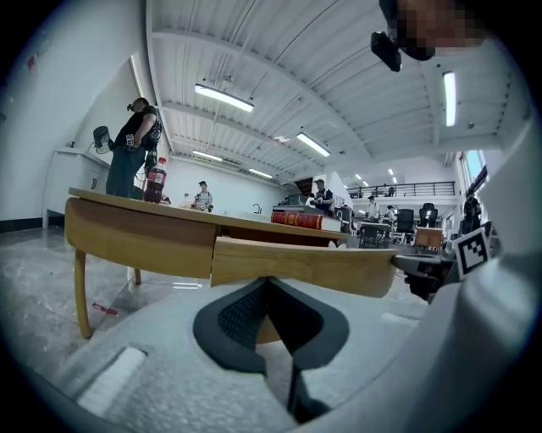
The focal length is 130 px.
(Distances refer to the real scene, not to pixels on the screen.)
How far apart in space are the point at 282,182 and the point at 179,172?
14.736ft

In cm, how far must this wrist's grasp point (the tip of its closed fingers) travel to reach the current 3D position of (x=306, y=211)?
179.0

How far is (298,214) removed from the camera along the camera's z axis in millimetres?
494

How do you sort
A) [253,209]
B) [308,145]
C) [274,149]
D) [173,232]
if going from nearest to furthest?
[173,232], [308,145], [274,149], [253,209]

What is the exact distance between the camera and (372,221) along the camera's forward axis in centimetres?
366.7

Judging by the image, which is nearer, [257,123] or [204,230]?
[204,230]

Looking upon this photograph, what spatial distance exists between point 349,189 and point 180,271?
7221 mm

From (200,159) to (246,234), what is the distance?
5924mm

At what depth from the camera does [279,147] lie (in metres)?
3.755

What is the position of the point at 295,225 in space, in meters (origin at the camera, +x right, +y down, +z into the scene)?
(0.102, 0.041, 0.493)

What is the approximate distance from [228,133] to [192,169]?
2.339 m

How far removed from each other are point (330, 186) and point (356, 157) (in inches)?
56.65

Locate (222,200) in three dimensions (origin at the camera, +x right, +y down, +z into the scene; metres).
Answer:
(-1.937, -0.590, 5.114)

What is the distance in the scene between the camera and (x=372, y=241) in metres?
2.452

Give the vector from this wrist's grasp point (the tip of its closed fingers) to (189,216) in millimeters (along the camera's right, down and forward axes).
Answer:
(-141, -52, 84)

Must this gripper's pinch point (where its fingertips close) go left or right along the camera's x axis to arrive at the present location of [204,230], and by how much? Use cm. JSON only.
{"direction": "left", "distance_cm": 13.0}

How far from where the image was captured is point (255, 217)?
264.2cm

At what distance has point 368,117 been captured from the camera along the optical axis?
193.9 cm

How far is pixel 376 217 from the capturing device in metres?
3.621

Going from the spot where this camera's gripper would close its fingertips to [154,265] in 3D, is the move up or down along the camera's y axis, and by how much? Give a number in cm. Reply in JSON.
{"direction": "down", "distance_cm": 4.8}

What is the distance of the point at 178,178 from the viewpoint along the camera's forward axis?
4.469m

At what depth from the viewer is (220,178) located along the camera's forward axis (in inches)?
202.90

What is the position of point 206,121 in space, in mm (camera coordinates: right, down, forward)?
(-1801, -2696, 2974)

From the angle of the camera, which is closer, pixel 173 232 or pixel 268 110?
pixel 173 232

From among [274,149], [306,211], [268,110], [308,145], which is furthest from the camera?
[274,149]

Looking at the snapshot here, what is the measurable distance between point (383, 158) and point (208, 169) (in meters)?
6.298

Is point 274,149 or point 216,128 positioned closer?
point 216,128
